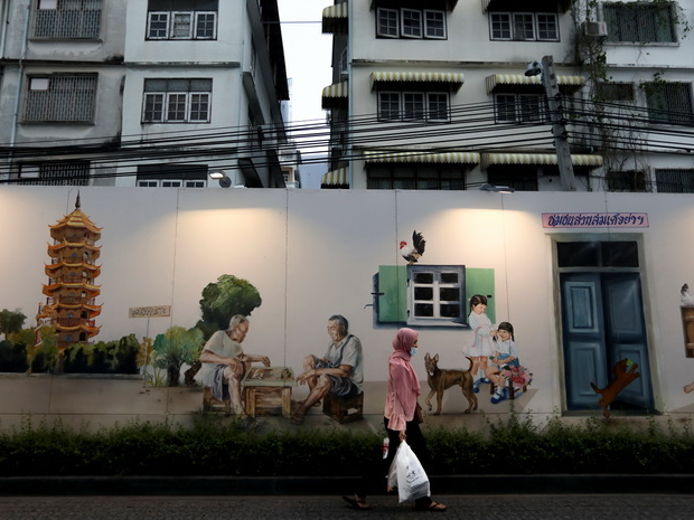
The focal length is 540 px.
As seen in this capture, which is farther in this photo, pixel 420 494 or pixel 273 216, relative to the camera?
pixel 273 216

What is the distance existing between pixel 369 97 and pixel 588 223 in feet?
32.4

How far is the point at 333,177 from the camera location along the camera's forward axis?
16.7 m

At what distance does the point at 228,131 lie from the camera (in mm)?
15018

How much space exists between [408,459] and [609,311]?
465cm

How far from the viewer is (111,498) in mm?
5667

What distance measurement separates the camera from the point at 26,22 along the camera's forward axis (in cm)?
1569

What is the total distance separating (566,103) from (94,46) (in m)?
14.2

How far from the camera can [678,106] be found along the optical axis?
16949 millimetres

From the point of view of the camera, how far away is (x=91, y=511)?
5229mm

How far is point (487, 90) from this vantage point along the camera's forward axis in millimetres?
16473

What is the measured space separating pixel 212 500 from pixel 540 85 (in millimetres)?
14832

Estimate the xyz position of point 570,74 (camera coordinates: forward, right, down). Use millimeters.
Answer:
(16706, 6874, -5721)

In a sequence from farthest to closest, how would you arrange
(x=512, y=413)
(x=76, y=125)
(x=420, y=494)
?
(x=76, y=125)
(x=512, y=413)
(x=420, y=494)

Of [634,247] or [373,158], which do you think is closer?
[634,247]

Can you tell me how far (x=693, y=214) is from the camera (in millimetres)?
8115

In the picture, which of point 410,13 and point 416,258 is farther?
point 410,13

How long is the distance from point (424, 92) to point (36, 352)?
42.5 ft

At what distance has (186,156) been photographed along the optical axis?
13642mm

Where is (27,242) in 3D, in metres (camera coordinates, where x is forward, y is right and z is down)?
(7.61, -4.54, -0.25)

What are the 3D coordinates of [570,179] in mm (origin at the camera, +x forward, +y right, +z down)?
(10284, 4232, -1527)

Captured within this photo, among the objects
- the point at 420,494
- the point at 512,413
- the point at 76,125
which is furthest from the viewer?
the point at 76,125

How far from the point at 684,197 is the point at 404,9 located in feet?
38.5
